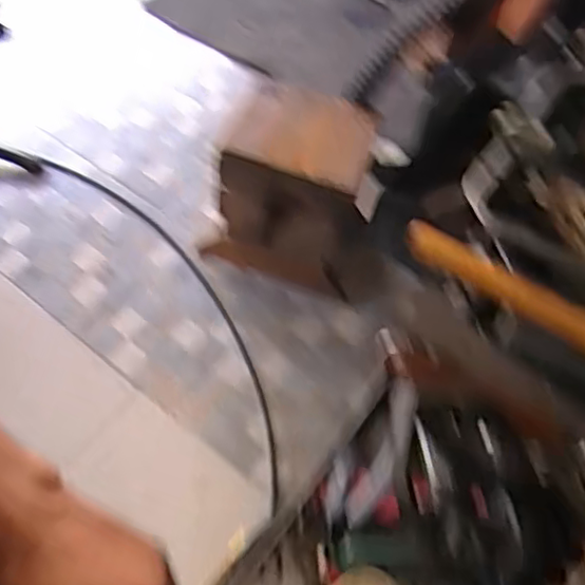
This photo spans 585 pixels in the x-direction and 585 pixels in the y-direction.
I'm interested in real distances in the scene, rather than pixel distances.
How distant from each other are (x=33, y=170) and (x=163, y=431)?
81.5cm

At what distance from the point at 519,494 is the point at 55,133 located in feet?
5.71

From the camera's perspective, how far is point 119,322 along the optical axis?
1558 mm

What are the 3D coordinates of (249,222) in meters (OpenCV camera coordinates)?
(-0.103, -0.169, 1.588)

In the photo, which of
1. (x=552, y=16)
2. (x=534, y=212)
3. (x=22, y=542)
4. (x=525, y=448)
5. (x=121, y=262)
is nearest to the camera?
(x=22, y=542)

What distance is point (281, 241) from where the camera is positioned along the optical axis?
161.8cm

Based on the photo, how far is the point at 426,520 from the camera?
506 millimetres

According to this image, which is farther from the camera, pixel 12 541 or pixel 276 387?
pixel 276 387

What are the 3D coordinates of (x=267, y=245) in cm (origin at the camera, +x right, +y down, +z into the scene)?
(-6.3, -11.8, 164.3)

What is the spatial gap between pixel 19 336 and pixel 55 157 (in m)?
0.56

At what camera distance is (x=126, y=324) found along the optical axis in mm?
1559

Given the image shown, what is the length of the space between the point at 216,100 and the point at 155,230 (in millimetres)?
601

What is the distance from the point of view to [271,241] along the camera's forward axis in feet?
5.36

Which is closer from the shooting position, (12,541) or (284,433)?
(12,541)

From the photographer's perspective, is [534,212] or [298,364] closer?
[534,212]

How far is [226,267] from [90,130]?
63.0 centimetres

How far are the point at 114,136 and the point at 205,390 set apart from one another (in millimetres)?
817

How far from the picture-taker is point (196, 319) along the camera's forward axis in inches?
61.88

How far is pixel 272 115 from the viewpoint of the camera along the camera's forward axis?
4.865 ft

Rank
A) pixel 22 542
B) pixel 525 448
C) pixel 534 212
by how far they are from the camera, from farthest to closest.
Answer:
1. pixel 534 212
2. pixel 525 448
3. pixel 22 542

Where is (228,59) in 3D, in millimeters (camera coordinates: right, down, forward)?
(-205, -749, 2072)

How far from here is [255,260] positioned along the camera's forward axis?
164.2 centimetres

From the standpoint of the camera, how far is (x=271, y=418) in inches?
58.87
